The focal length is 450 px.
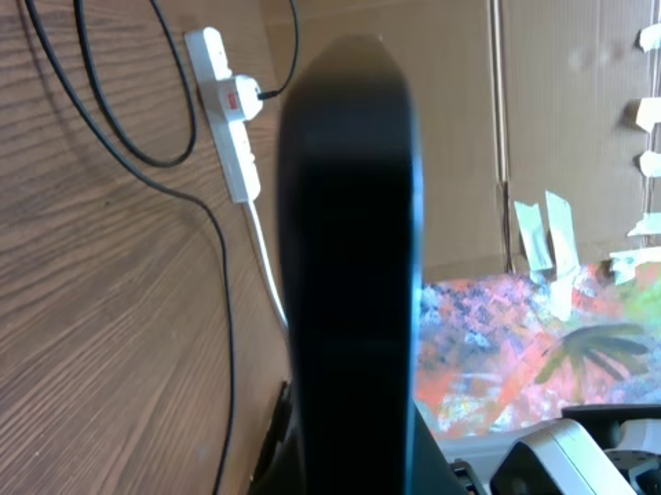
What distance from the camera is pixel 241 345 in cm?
54.9

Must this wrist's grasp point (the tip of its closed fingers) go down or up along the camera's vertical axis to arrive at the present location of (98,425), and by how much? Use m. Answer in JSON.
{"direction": "down", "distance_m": 0.083}

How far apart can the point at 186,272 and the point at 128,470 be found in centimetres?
18.0

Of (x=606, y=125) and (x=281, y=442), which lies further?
(x=606, y=125)

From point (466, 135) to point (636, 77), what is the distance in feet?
1.145

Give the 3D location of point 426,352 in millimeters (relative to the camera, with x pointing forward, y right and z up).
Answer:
(1130, 247, -270)

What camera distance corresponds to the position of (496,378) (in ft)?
3.708

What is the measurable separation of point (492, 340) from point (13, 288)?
103.7 cm

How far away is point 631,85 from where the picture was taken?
83.8 centimetres

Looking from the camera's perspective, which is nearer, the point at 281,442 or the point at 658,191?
the point at 281,442

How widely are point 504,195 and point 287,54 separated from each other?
0.543 meters

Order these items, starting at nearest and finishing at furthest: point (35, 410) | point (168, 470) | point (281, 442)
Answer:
point (35, 410) < point (168, 470) < point (281, 442)

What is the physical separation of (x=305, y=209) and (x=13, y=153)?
292 millimetres

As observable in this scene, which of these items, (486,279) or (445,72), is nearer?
(445,72)

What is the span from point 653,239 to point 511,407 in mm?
551

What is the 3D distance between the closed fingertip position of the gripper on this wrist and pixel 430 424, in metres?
1.238

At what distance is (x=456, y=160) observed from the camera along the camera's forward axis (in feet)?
3.061

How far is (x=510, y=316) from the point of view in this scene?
106.1 cm

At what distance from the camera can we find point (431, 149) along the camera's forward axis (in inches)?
36.62

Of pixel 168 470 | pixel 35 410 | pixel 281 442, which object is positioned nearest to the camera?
pixel 35 410

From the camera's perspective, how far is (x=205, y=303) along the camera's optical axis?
477 millimetres

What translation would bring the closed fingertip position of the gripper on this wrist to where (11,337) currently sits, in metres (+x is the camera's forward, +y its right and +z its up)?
(0.158, -0.177, -0.014)

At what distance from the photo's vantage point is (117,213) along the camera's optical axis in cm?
35.6

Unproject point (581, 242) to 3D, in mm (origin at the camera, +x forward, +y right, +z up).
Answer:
(970, 573, 11)

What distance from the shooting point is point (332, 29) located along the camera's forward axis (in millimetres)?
871

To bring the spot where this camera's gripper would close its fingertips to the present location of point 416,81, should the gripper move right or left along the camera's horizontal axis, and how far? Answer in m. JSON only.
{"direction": "right", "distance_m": 0.166}

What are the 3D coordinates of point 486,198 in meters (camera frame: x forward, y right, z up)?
(0.957, 0.344, 0.107)
